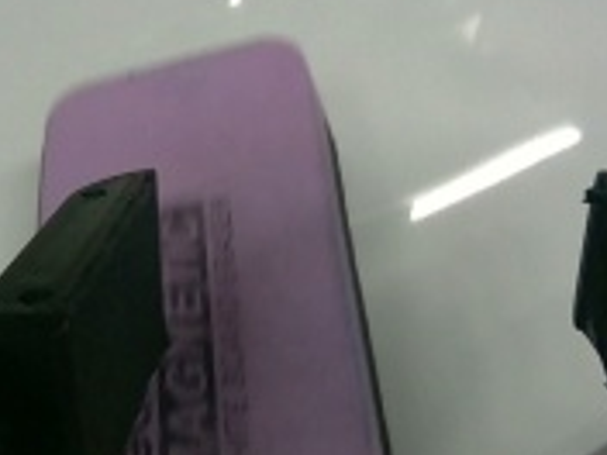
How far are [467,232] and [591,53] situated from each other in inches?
2.32

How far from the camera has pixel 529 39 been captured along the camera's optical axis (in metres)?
0.179

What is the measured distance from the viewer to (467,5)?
18.4cm

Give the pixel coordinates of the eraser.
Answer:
(232, 305)

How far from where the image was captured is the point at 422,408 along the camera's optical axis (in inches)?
5.50

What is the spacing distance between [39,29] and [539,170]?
123 mm

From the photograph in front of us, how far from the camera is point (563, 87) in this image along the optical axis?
0.172 meters

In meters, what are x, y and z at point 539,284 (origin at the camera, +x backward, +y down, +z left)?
(-0.151, 0.011, -0.047)

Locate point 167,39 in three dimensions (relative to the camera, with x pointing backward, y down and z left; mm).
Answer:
(-179, -46, 33)

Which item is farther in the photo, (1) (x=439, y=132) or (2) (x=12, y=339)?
(1) (x=439, y=132)

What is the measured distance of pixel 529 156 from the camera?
164 millimetres

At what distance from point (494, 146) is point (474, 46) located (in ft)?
0.094

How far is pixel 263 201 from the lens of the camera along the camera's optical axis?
88 mm

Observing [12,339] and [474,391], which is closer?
[12,339]

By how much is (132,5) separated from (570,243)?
0.118 metres

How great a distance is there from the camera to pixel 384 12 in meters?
0.183

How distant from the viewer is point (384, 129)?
167mm

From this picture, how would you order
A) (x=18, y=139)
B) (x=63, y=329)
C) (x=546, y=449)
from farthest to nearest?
(x=18, y=139)
(x=546, y=449)
(x=63, y=329)
